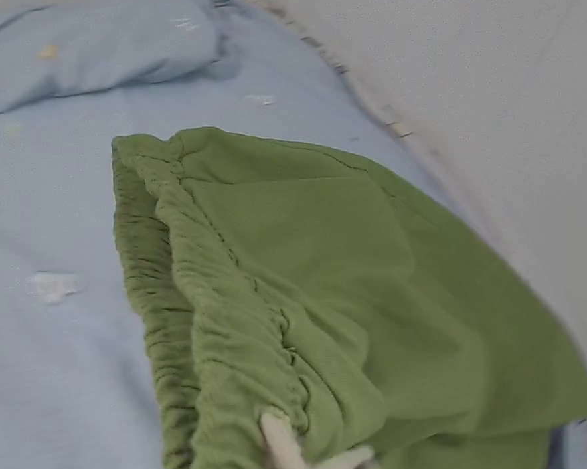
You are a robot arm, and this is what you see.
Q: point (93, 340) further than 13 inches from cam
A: no
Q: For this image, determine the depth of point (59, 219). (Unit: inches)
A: approximately 11.9 inches
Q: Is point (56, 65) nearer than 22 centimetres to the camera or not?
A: no
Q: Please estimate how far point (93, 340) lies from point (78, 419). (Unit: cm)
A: approximately 6.7 centimetres
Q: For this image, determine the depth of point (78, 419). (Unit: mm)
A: approximately 197 millimetres
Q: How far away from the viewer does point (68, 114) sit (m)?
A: approximately 0.418 metres
